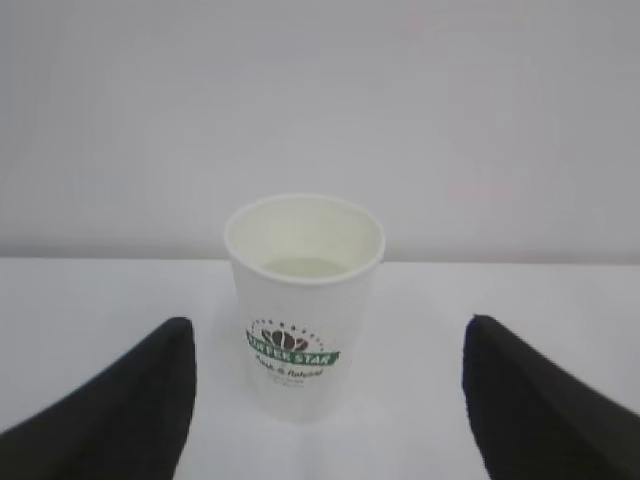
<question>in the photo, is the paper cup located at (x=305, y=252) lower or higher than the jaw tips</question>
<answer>Higher.</answer>
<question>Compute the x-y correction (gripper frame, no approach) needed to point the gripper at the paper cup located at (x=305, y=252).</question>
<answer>Left by 0.5 in; down by 2.1 in.</answer>
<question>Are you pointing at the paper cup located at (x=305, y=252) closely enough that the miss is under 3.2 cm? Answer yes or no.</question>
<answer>No.</answer>
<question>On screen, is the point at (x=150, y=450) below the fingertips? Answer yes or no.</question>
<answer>Yes.</answer>
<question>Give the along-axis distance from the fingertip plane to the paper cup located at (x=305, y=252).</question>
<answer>~7.0 in.</answer>
